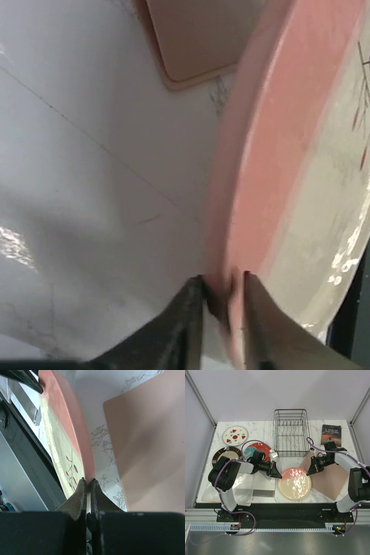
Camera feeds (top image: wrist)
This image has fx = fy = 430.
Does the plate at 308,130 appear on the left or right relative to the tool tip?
right
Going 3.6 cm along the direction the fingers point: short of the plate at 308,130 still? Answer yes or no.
yes
